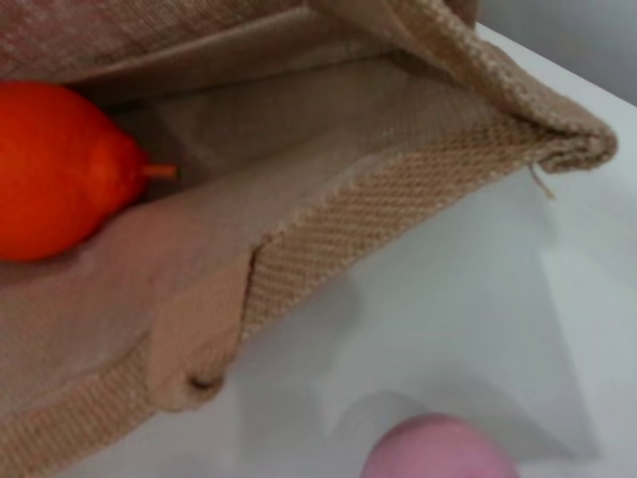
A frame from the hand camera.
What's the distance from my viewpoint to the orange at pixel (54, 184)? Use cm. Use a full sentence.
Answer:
The camera depth at the orange at pixel (54, 184) is 24.3 cm.
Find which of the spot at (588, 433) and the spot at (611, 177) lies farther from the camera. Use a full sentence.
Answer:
Between the spot at (588, 433) and the spot at (611, 177), the one lying at greater depth is the spot at (611, 177).
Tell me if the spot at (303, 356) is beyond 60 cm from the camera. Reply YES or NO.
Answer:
NO
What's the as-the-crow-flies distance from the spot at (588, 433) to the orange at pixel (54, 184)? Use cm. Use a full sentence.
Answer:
The orange at pixel (54, 184) lies at a distance from the spot at (588, 433) of about 22.7 cm.
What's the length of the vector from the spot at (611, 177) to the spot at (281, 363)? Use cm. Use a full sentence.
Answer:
A straight line from the spot at (611, 177) to the spot at (281, 363) would be 17.7 cm long.
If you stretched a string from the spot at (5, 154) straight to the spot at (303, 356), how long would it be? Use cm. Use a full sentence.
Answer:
The Euclidean distance from the spot at (5, 154) to the spot at (303, 356) measures 14.1 cm.
